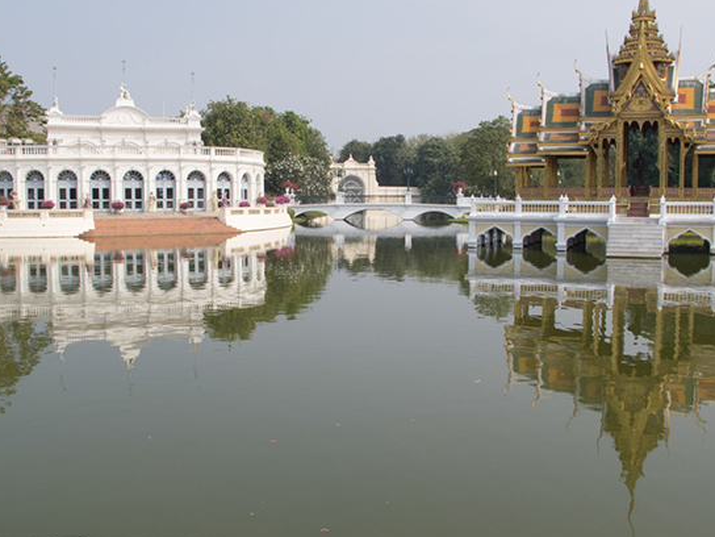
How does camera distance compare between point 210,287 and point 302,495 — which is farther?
point 210,287

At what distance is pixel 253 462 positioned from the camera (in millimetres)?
7286

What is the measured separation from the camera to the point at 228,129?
58757mm

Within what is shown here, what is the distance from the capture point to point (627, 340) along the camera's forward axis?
487 inches

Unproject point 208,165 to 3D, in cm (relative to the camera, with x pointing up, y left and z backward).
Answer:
(697, 1003, -4643)

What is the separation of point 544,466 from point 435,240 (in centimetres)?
3350

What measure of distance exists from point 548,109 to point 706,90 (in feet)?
21.8

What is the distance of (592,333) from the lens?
42.5 feet

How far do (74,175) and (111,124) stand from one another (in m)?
7.06

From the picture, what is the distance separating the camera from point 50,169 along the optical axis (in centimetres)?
4380

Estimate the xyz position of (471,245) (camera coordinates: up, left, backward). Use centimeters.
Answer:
(99, -490, -2934)

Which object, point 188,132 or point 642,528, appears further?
point 188,132

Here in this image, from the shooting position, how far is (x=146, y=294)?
18025 millimetres

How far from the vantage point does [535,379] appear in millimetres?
10064

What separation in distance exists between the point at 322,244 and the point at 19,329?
78.9ft

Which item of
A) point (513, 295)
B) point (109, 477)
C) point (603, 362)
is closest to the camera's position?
point (109, 477)

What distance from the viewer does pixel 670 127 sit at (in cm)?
2641

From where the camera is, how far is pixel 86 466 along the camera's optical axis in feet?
23.9

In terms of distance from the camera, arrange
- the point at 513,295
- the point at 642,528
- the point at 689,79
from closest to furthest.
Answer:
the point at 642,528 → the point at 513,295 → the point at 689,79

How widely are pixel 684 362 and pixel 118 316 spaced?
11.2 metres

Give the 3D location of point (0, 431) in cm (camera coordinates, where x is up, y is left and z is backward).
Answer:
(-189, 417, -827)

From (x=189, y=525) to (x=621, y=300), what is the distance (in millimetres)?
12973
